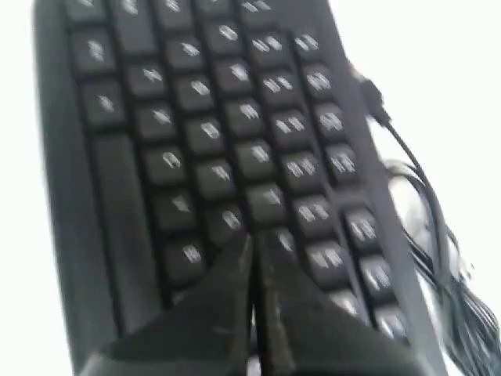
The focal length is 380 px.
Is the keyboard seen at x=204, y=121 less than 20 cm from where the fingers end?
yes

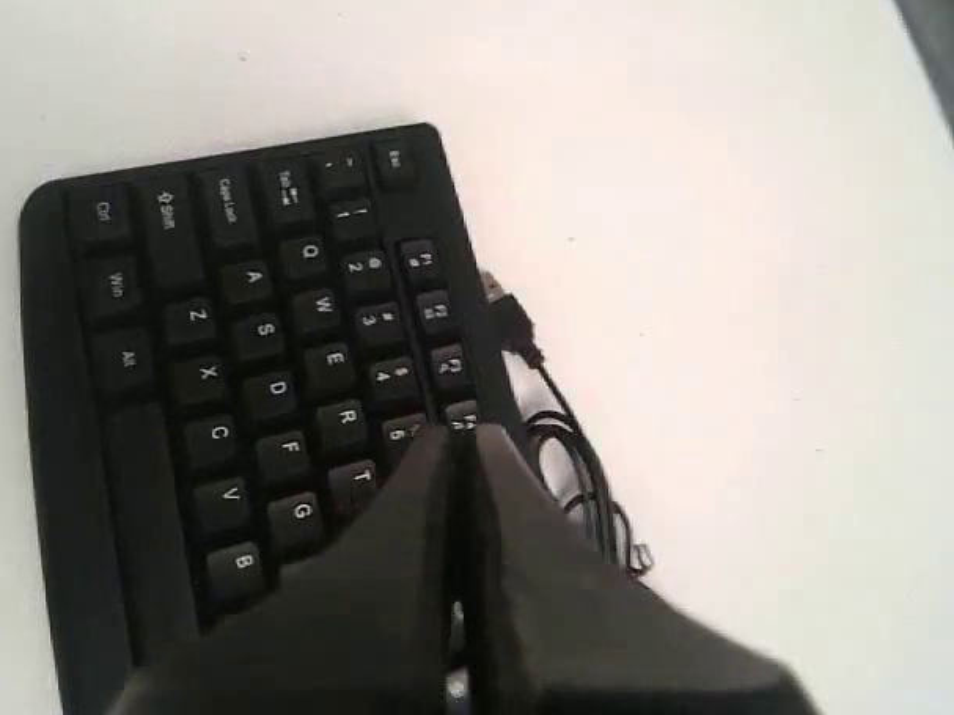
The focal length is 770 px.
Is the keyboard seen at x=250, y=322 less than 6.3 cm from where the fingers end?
no

